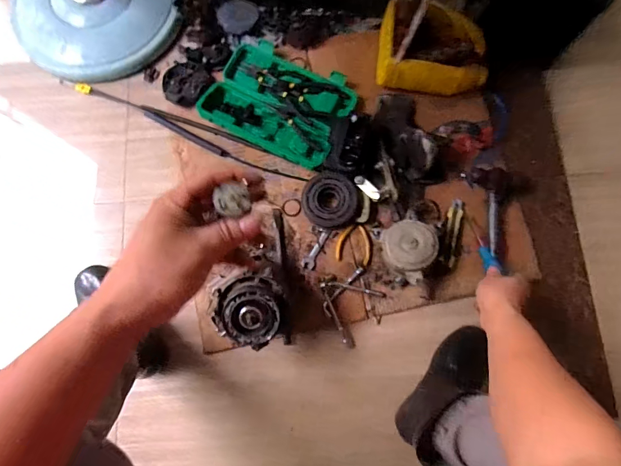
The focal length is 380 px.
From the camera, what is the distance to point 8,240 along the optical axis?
1012 millimetres

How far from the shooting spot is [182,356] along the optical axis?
732 millimetres

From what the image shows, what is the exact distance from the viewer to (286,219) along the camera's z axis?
2.597 feet

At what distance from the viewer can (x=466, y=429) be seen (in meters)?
0.523

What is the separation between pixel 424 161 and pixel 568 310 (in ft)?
1.388

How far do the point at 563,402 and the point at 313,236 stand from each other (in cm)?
52.3

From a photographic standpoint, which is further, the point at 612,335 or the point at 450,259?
the point at 612,335

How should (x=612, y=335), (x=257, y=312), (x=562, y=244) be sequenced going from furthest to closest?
(x=612, y=335) > (x=562, y=244) > (x=257, y=312)

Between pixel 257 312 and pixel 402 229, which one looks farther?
pixel 402 229

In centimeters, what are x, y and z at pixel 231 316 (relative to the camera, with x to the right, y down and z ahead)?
(-11.9, 12.5, 56.8)

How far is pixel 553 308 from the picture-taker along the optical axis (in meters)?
0.780

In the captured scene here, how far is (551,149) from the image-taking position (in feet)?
2.811

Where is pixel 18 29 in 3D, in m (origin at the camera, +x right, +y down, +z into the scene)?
(-0.710, -0.495, 0.915)

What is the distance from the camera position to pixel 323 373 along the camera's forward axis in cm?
73.8

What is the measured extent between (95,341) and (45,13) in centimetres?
103.3

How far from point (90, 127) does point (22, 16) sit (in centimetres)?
35.4

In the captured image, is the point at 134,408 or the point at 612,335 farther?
the point at 612,335

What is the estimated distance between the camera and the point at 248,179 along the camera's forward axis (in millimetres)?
291

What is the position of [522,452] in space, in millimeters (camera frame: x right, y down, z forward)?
(181, 187, 321)

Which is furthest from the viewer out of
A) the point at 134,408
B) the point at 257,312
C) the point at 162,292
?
the point at 134,408

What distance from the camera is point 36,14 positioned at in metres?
0.910

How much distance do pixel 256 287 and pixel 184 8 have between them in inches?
28.74

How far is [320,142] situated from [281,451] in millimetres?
614
